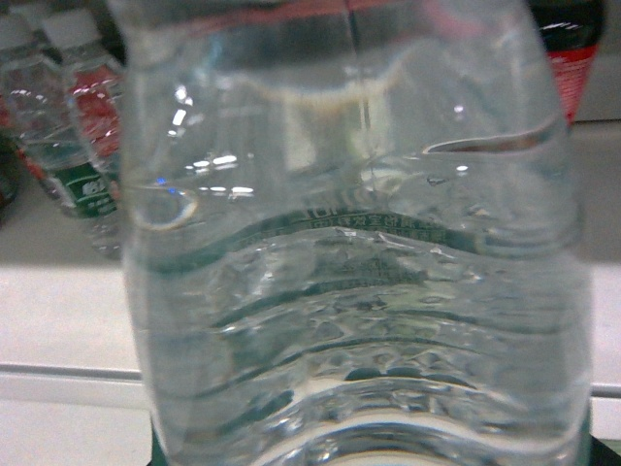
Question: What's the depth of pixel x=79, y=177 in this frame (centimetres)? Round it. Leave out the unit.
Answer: 34

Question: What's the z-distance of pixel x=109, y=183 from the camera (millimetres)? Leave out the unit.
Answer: 323

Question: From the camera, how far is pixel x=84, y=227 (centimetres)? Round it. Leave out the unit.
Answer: 37

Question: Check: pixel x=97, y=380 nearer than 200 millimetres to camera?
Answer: no

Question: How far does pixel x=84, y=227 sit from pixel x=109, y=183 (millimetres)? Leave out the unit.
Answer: 79

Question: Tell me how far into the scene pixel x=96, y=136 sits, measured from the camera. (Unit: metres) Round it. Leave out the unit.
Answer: 0.29

